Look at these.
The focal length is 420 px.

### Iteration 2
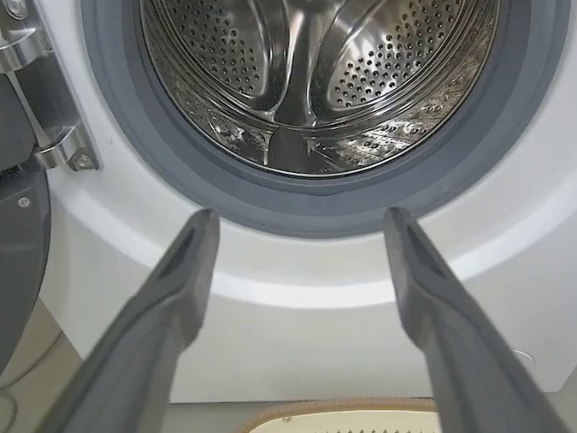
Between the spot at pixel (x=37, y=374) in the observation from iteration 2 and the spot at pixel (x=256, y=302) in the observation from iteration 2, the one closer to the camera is the spot at pixel (x=256, y=302) in the observation from iteration 2.
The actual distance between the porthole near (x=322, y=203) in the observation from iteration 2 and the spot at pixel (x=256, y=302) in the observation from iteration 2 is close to 12.5 cm.

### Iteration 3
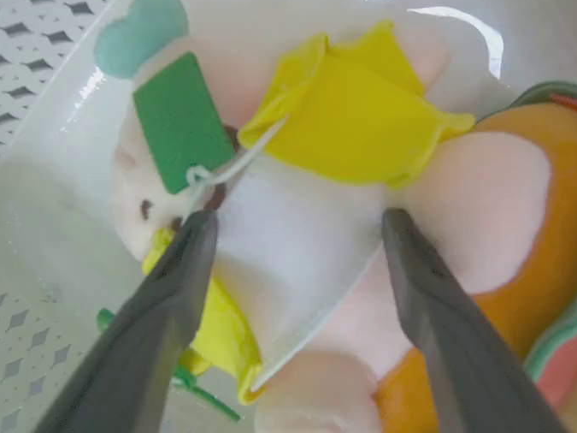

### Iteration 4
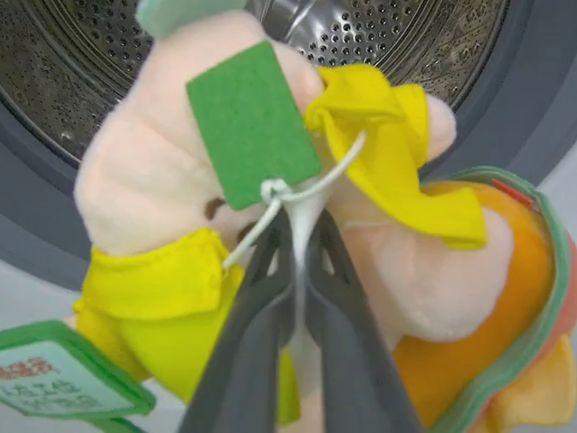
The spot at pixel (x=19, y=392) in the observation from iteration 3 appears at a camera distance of 17.5 cm.

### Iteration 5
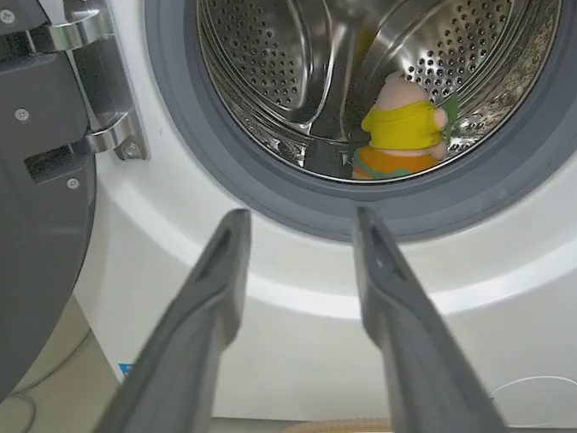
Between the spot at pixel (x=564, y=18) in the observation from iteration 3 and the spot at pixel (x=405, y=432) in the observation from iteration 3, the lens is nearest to the spot at pixel (x=405, y=432) in the observation from iteration 3.
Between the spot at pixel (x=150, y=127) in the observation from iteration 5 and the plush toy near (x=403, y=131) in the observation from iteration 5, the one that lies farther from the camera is the plush toy near (x=403, y=131) in the observation from iteration 5.
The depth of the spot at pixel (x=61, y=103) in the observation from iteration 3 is 17.4 cm.
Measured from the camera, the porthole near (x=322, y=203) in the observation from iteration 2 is 41.8 cm away.
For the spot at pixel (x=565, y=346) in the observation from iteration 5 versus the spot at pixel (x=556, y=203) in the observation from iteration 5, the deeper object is the spot at pixel (x=565, y=346) in the observation from iteration 5.
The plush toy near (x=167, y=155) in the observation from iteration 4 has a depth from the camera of 9.7 cm.
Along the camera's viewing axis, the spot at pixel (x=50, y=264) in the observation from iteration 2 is 41.6 cm out.
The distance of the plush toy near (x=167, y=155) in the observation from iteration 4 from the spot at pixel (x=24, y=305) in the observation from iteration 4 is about 21.4 cm.
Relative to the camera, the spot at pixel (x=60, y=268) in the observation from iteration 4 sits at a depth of 23.5 cm.
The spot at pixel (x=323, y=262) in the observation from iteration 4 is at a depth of 8.9 cm.
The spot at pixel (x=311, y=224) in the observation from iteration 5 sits 38.1 cm from the camera.
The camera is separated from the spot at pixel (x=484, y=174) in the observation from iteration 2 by 35.2 cm.
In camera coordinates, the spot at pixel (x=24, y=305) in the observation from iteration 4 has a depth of 25.4 cm.
